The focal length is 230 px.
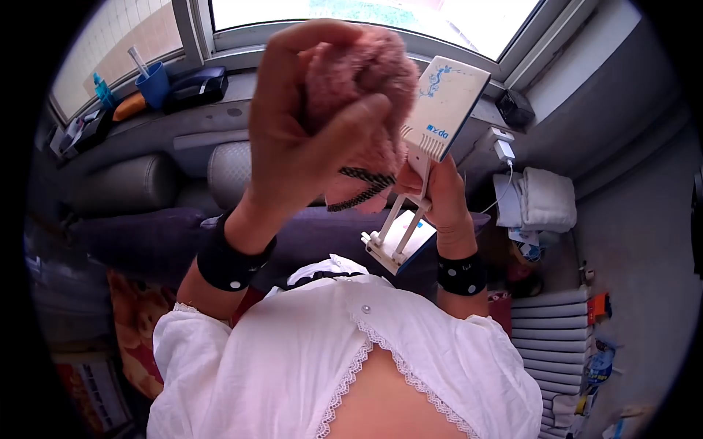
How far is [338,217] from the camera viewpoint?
45.7cm

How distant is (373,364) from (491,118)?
0.60 m

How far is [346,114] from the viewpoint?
0.09m

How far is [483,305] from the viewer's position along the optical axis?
279mm

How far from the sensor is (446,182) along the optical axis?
0.638 ft

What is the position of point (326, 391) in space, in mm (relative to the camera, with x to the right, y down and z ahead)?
(-30, 118, 125)

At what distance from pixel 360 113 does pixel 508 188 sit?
2.360 feet

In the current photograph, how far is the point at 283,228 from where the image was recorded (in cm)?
42.9

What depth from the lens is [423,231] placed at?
32.7cm

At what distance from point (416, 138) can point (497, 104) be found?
0.54 metres

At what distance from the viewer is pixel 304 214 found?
1.435ft

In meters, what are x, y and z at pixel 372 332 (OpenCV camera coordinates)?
(0.004, 0.091, 0.175)

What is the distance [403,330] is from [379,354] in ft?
0.11

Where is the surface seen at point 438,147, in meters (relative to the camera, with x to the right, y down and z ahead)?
(0.055, -0.060, 0.165)

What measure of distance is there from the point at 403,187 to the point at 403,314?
5.08 inches

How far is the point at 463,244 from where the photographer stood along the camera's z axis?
24.8cm

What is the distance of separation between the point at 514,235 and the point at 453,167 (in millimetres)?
598

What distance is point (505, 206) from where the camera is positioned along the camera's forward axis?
2.060 feet
